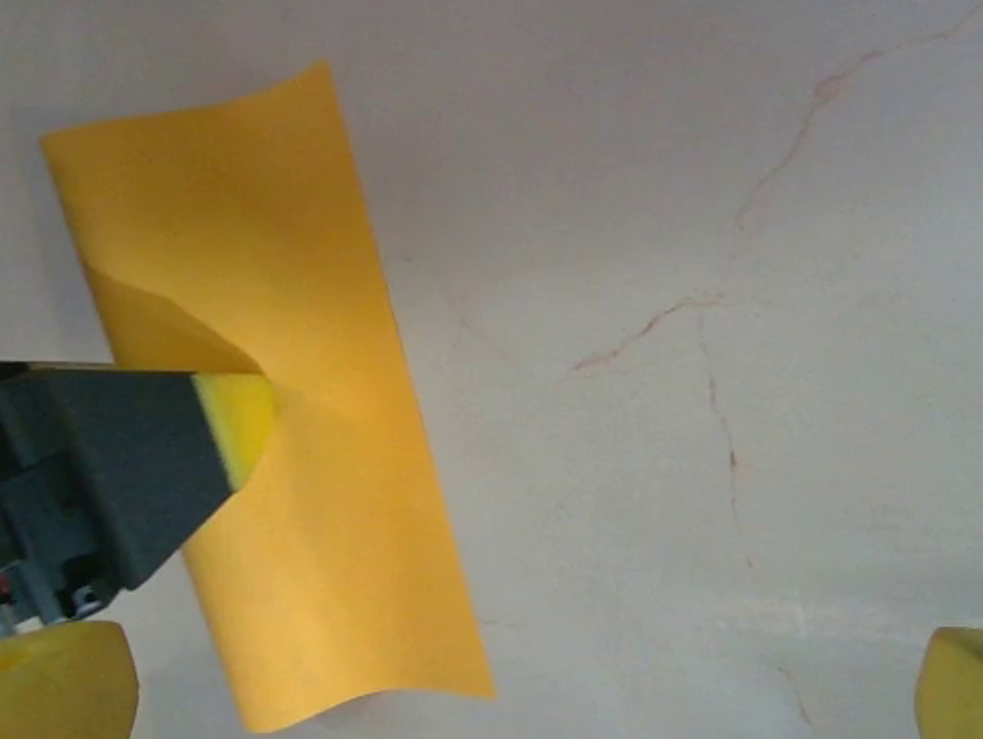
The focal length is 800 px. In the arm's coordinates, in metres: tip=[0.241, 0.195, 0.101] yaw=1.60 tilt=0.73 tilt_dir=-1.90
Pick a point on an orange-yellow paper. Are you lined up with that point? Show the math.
Orange-yellow paper: at (219, 223)
Where the gripper would land if lowered vertically: (814, 467)
Offset right in the picture ≈ -0.204 m
Offset up in the picture ≈ 0.043 m
Picture right, in the arm's axes = (cos(yaw), sin(yaw)) = (cos(1.60), sin(1.60)) = (-0.029, 1.000)
Picture up, in the arm's axes = (-sin(yaw), cos(yaw)) = (-1.000, -0.029)
Move = offset right * picture right + offset up * picture up = -0.204 * (-0.029, 1.000) + 0.043 * (-1.000, -0.029) = (-0.037, -0.205) m
Goal = tip + move = (0.241, 0.195) + (-0.037, -0.205) = (0.204, -0.010) m
Length of the move = sqrt((-0.037)^2 + (-0.205)^2) = 0.208 m
Lined up (within 0.02 m)? 0.208 >= 0.02, so no
